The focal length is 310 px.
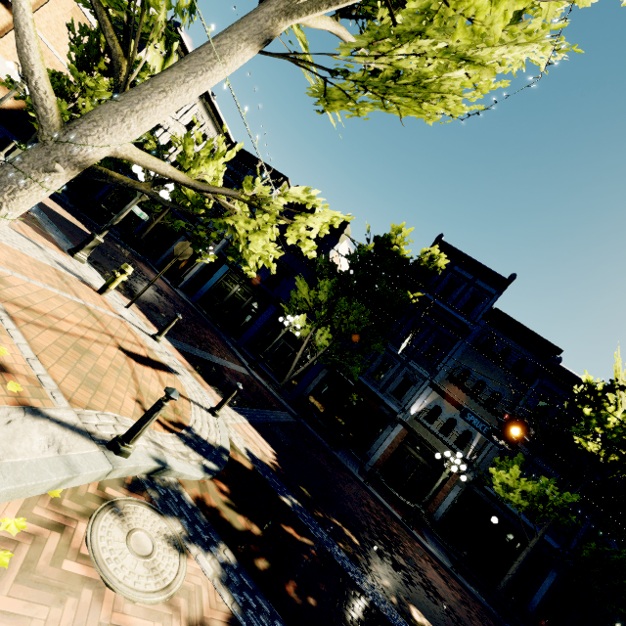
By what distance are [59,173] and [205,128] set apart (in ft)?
104

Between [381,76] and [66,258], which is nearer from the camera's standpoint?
[381,76]

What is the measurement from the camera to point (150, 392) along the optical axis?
554 centimetres

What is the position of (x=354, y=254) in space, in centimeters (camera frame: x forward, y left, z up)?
(1518, -202, 282)

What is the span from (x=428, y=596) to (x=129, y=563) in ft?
27.9

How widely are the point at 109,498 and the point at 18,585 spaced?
3.57ft

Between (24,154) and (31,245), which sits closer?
(24,154)

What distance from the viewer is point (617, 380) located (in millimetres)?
12875

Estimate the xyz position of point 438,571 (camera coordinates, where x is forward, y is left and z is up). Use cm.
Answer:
(1084, -435, -896)

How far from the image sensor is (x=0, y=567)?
79.0 inches

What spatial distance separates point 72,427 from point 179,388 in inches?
141

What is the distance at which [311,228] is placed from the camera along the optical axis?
23062 millimetres

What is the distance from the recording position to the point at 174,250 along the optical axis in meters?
8.47

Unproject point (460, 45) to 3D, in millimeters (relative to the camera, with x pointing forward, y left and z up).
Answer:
(2400, -1129, 2052)

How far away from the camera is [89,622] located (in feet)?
6.95

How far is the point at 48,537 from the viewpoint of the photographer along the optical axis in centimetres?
237

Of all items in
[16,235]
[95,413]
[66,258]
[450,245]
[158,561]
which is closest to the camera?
[158,561]

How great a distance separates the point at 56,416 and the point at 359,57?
14.8 ft

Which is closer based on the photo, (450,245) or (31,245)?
(31,245)

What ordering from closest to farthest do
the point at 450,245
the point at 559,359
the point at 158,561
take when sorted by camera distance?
the point at 158,561 → the point at 559,359 → the point at 450,245

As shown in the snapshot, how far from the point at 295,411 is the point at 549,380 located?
45.9ft

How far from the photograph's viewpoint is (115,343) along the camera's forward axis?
595 centimetres

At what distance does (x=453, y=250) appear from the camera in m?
20.5
